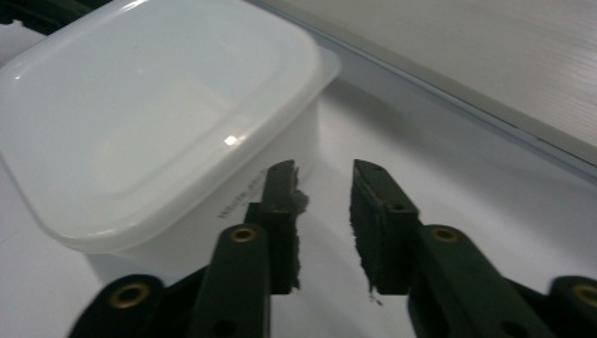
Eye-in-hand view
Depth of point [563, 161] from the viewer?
Looks like 14.5 cm.

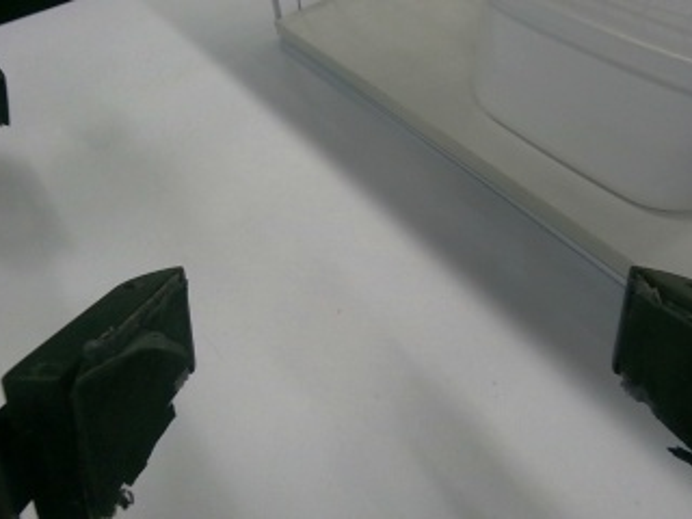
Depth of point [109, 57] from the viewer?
Looks like 31.8 cm.

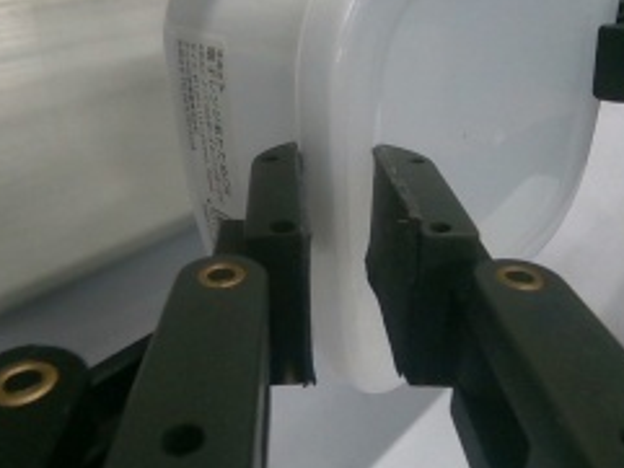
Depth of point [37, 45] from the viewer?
Looks like 23.0 cm.

